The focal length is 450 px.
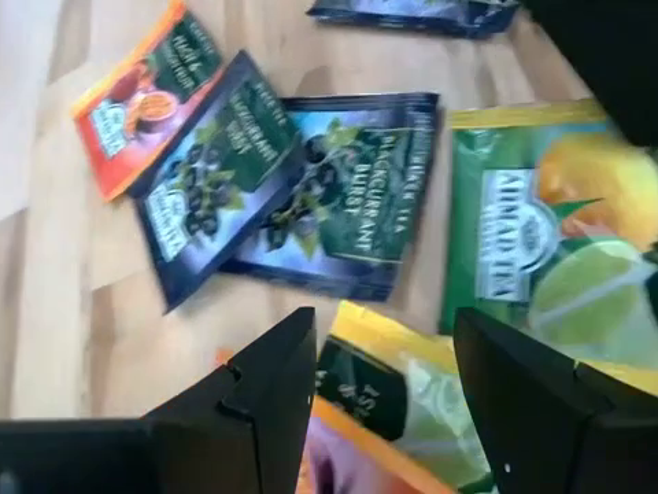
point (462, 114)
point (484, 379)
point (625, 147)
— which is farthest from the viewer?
point (462, 114)

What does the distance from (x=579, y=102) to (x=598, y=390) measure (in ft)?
0.277

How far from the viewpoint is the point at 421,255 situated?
0.123m

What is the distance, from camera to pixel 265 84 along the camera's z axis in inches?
6.04

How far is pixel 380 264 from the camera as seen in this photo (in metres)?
0.125

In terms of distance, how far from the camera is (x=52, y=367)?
17.9 centimetres

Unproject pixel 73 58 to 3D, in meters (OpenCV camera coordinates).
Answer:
(-0.134, -0.099, 0.238)

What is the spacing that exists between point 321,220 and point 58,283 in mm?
128

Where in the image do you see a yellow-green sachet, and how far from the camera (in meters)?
(405, 400), 0.109 meters

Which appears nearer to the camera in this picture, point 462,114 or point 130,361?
point 462,114

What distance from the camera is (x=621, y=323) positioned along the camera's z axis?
3.85 inches

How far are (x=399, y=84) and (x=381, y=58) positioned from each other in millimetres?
14

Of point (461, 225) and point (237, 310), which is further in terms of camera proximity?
point (237, 310)

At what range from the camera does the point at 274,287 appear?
142 millimetres

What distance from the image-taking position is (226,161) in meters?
0.153

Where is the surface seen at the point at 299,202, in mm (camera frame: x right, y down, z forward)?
(-9, -14, 141)

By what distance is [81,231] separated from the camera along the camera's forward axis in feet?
0.638

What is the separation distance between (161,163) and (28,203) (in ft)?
0.298
